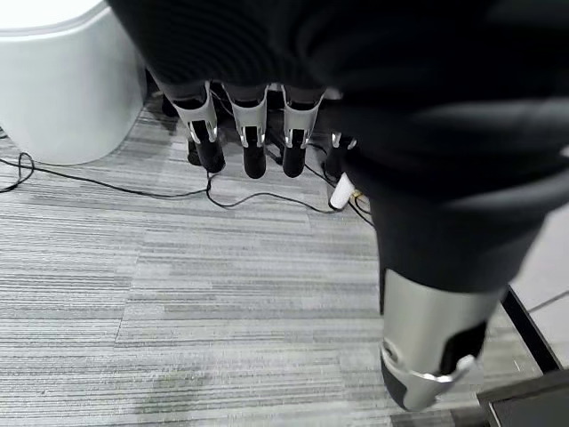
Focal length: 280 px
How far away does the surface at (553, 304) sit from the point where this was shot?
64.2 cm
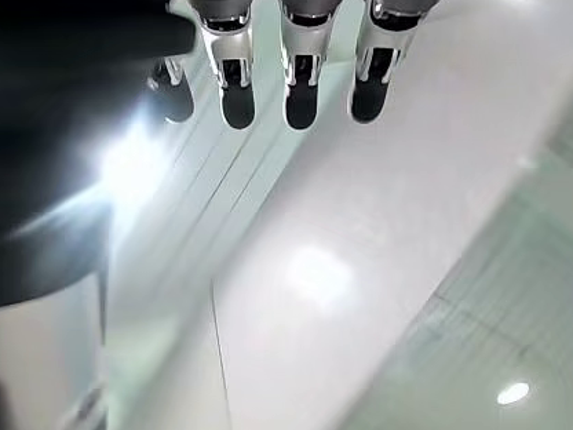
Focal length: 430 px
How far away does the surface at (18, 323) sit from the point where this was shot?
11.5 cm
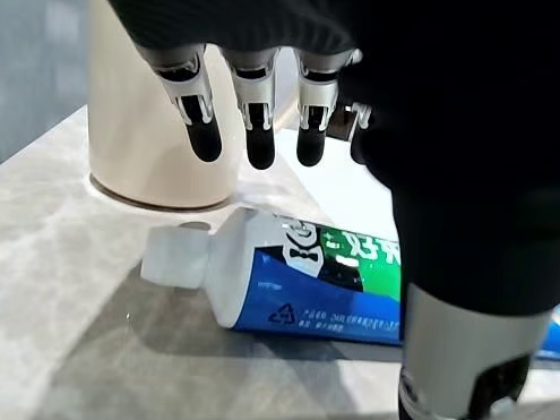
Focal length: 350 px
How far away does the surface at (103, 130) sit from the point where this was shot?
18.8 cm
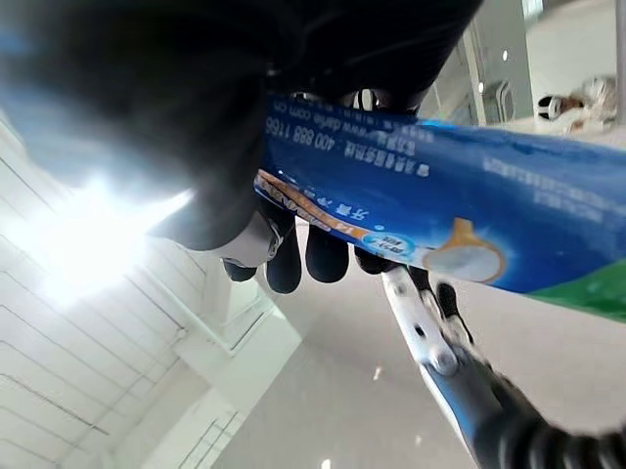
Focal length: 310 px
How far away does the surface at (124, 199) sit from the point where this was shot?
6.8 cm
